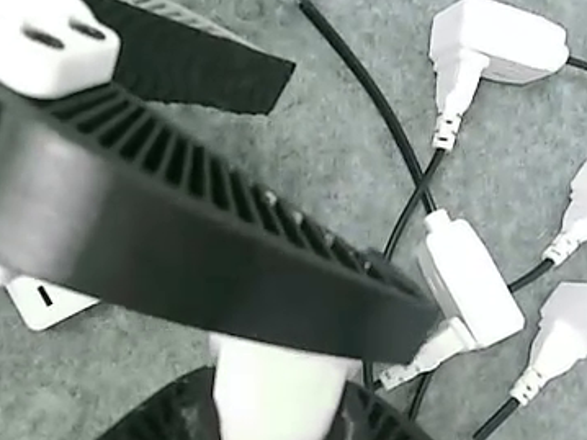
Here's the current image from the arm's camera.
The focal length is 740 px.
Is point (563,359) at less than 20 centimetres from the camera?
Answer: no
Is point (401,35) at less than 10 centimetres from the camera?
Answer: no
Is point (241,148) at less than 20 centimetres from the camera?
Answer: no
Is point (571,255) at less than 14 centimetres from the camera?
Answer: no
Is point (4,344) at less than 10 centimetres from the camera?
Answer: no
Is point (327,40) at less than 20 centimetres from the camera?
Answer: no
